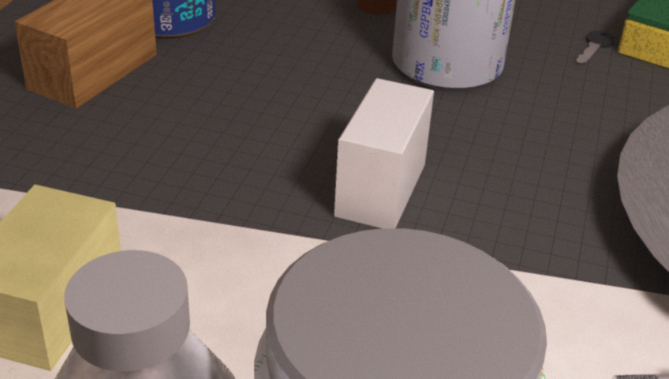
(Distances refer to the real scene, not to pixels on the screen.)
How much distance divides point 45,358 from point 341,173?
0.17 m

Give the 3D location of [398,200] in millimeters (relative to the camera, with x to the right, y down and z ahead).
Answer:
(33, 6, 491)

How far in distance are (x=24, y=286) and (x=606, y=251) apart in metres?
0.29

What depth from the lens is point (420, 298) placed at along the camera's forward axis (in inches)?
9.61

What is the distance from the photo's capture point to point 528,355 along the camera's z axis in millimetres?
230

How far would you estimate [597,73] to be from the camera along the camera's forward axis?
640 millimetres

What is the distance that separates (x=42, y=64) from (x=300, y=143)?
16.3 centimetres

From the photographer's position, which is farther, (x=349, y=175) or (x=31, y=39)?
(x=31, y=39)

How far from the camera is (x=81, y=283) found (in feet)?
0.78

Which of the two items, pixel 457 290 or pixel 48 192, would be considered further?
pixel 48 192

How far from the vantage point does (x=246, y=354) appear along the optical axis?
0.43m

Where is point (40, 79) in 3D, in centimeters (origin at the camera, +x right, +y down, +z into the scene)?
(-17.9, -6.7, 58.1)

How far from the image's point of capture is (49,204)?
439 mm

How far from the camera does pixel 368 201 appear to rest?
1.617ft

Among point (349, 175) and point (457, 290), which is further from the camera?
point (349, 175)

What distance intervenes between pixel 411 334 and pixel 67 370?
3.53 inches

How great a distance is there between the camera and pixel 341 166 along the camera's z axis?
48.6cm
